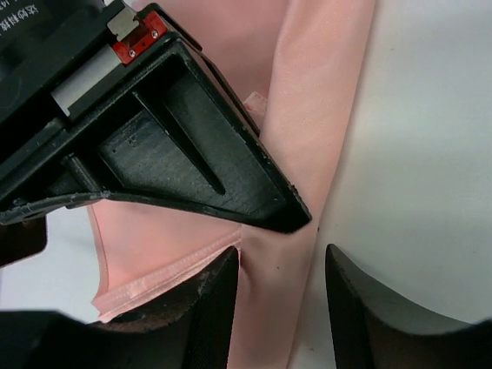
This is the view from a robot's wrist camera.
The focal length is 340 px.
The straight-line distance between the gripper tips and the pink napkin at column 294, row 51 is 83 mm.
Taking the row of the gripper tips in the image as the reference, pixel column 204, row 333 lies below it.
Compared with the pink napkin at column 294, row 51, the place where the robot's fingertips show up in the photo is lower.
